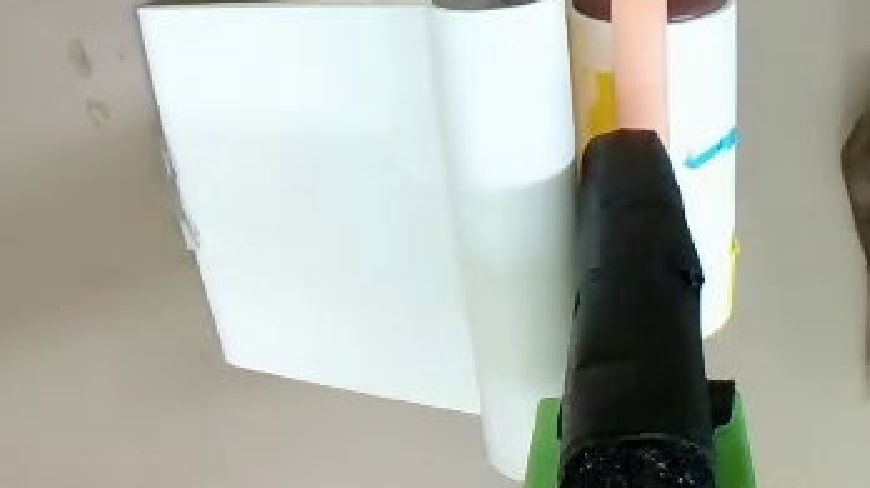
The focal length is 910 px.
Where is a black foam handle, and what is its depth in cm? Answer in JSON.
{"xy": [636, 371], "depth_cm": 12.2}
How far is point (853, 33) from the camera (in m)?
0.350
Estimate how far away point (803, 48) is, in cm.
33.5
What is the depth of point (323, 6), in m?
0.185
